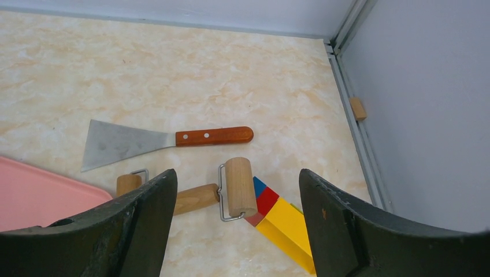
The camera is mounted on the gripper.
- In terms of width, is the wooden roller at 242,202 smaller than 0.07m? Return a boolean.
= true
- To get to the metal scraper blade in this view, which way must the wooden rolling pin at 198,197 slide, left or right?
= left
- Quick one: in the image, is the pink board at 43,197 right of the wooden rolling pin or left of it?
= left
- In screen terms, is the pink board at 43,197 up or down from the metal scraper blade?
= down
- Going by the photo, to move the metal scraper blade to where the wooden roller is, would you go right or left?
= right
